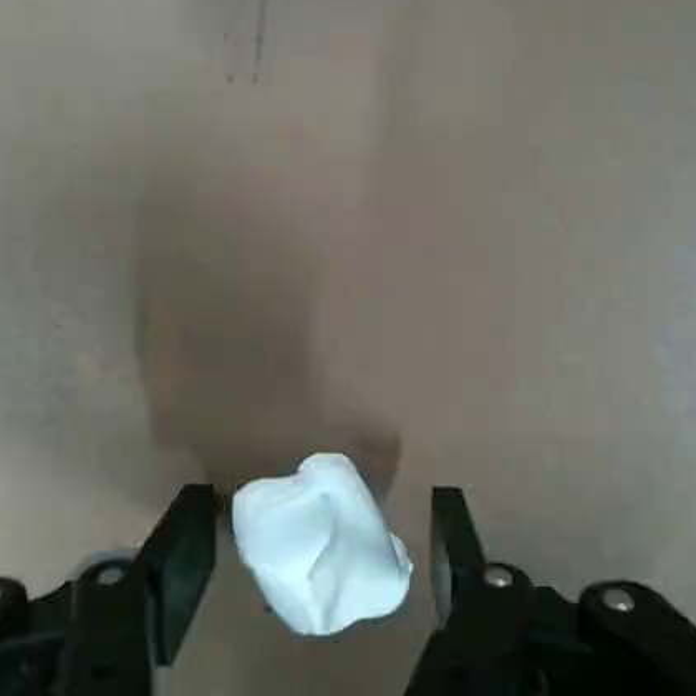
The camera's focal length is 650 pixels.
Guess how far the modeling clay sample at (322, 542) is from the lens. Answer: about 0.138m
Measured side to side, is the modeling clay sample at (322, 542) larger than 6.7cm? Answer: no
